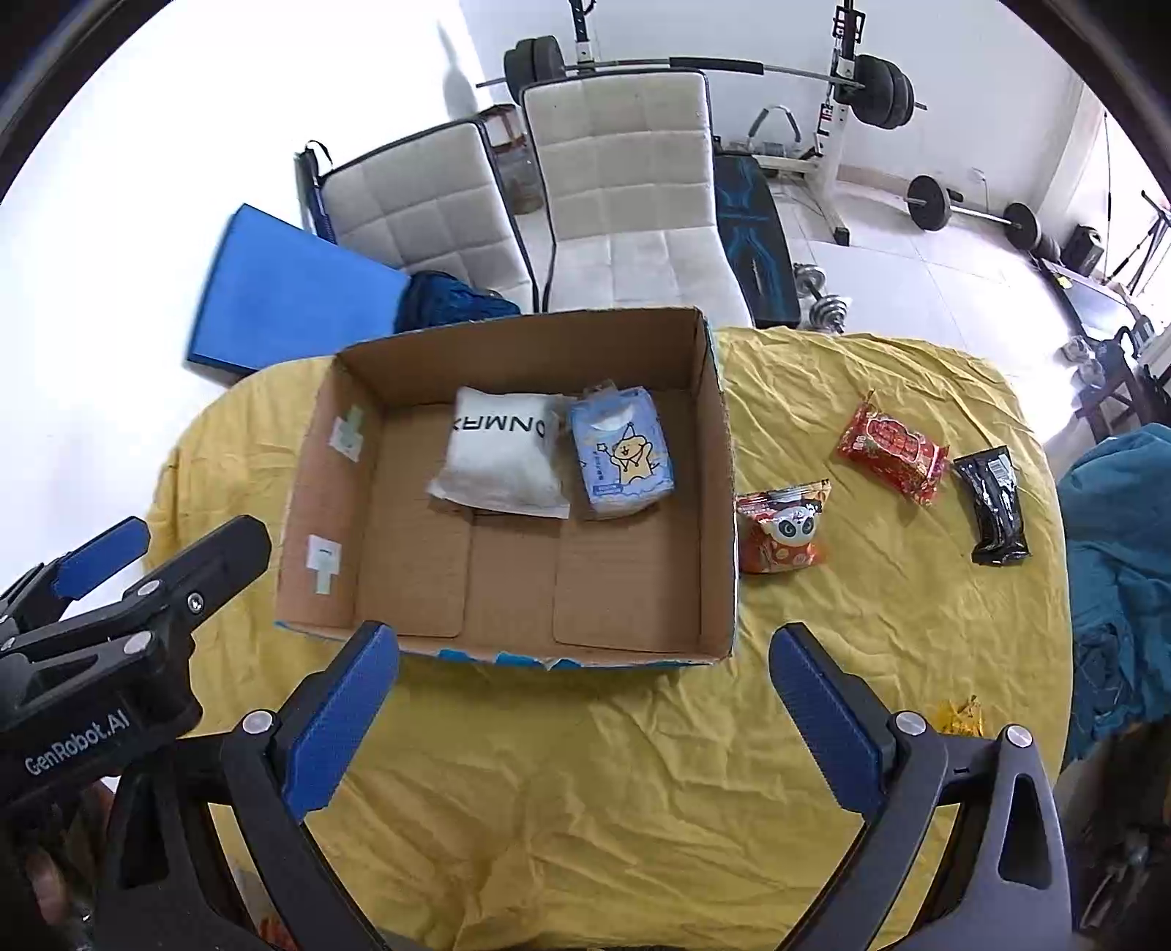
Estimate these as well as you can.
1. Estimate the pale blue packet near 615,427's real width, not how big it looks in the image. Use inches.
Something like 2.8 inches.
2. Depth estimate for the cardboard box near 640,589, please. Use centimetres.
It's roughly 35.5 centimetres from the lens.
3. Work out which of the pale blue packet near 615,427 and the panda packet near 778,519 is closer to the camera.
Closer: the panda packet
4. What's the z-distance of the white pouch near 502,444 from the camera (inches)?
It's roughly 13.9 inches from the lens.
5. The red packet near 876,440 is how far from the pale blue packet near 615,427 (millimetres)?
They're about 244 millimetres apart.
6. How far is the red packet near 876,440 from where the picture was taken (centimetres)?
Roughly 34.9 centimetres.
